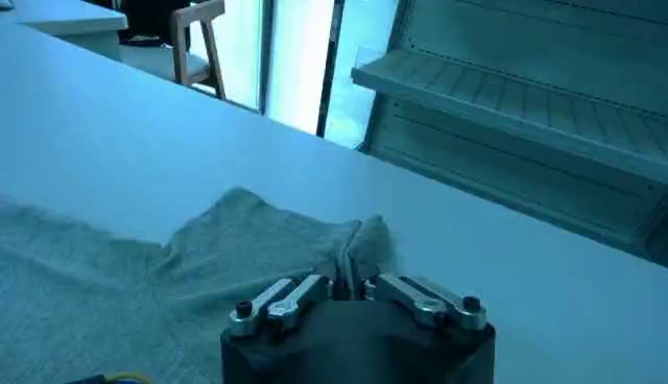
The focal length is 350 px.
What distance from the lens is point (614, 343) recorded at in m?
0.254
